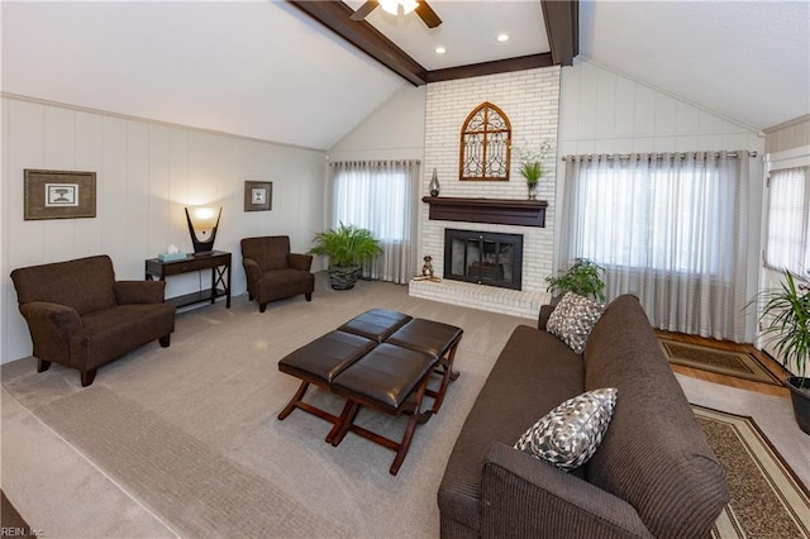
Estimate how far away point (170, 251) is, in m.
4.738
